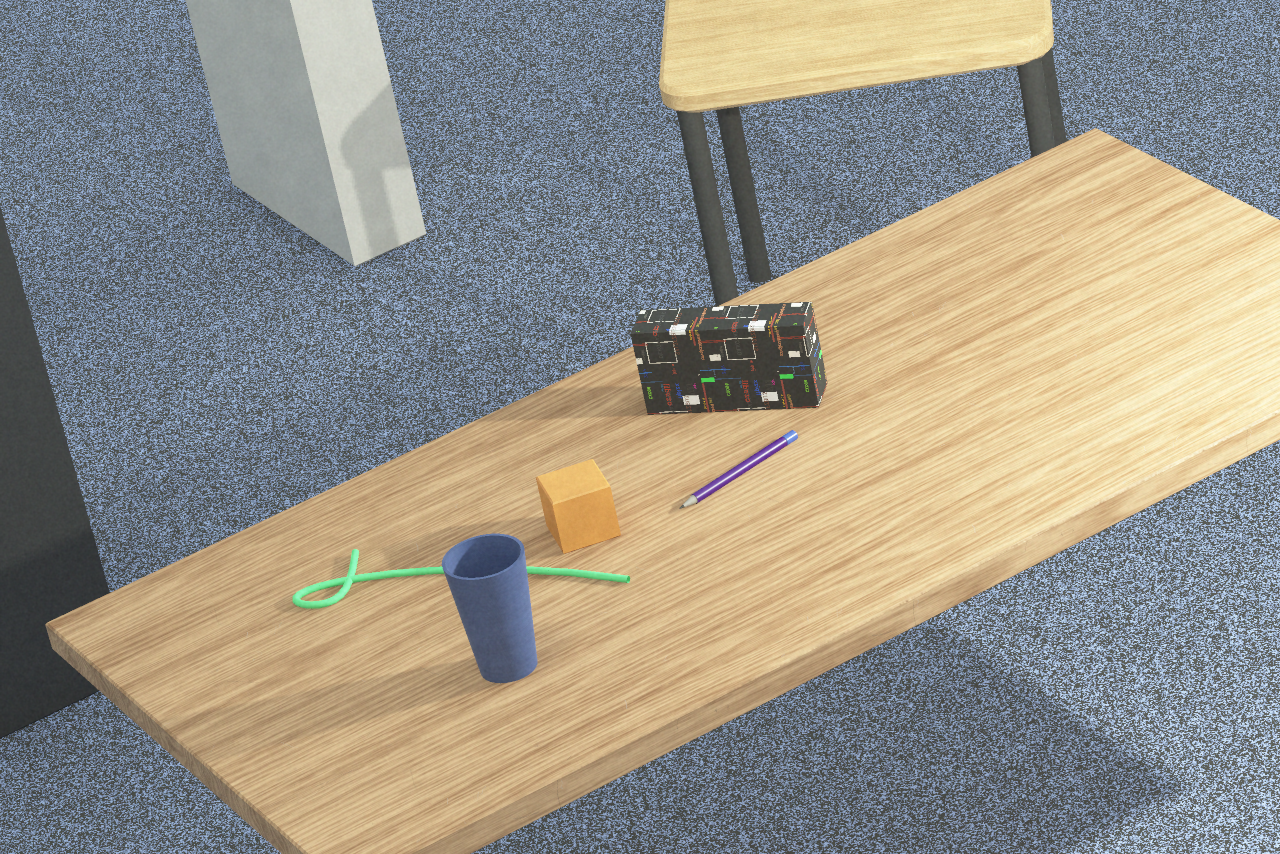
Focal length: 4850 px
Depth of the cup at column 494, row 604 from the viewer?
A. 4.02 metres
B. 1.84 metres
C. 0.38 metres
D. 0.84 metres
A. 4.02 metres

Relative to the camera, is the surface at column 565, row 365 farther off than the block at column 578, row 506?
A. Yes
B. No
A. Yes

Say how far the surface at column 753, row 308 is from the cup at column 494, row 604.
A. 0.48 metres
B. 0.96 metres
A. 0.48 metres

camera to the box at column 729, row 358 distance pls
A. 2.87 metres
B. 4.36 metres
B. 4.36 metres

